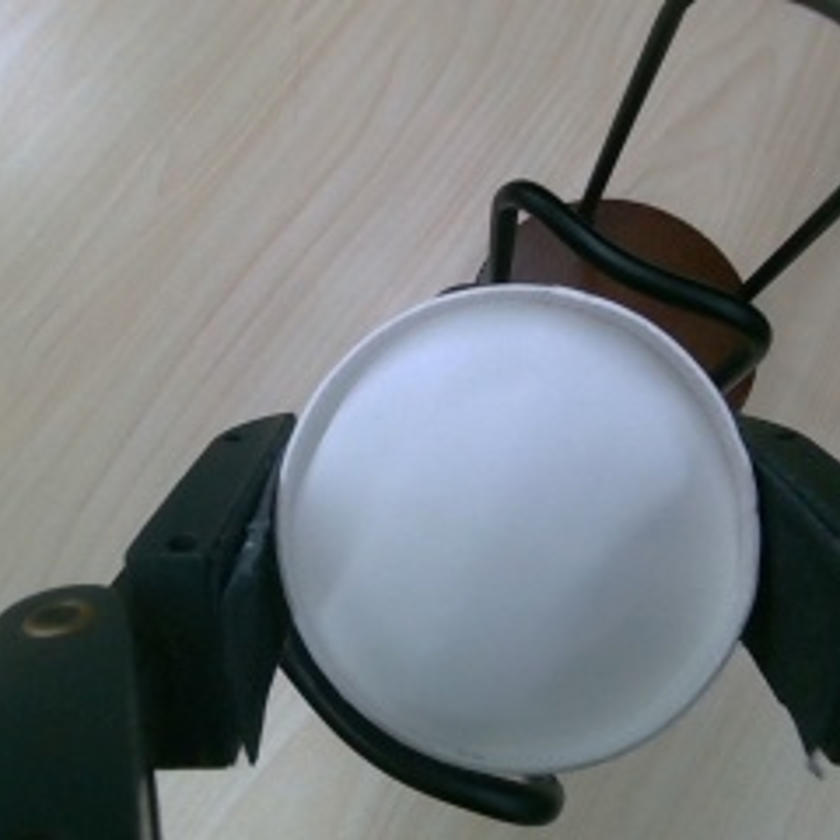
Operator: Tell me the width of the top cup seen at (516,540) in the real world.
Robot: 2.1 inches
